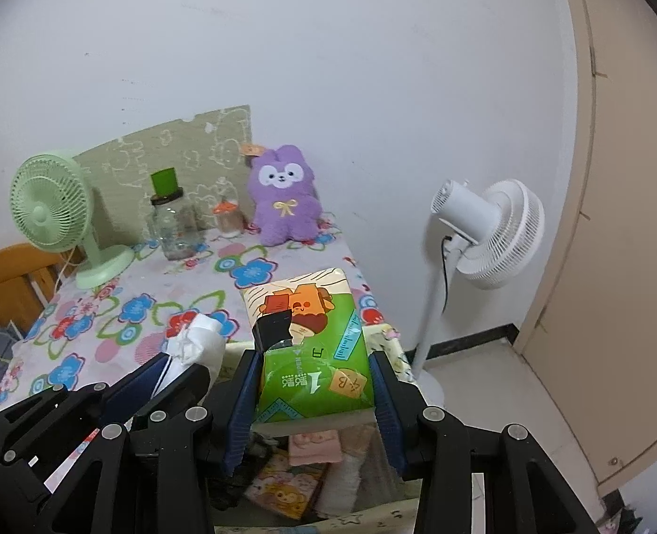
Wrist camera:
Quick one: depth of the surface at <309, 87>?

Looking through the camera, the surface at <309, 87> is about 55.8 cm away.

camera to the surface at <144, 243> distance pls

Along the camera's viewing axis, the surface at <144, 243> is 64.9 cm out.

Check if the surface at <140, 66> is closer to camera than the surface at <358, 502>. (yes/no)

no

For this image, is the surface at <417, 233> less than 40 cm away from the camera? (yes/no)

no

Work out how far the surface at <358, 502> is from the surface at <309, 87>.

A string stretched from the surface at <358, 502> to the surface at <309, 87> would measure 70.0 cm.

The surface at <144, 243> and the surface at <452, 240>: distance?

Measured point to point, the surface at <144, 243> and the surface at <452, 240> are 77.8 cm apart.

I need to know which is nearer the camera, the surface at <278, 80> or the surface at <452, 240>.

Between the surface at <278, 80> and the surface at <452, 240>, the one more in the foreground is the surface at <278, 80>.

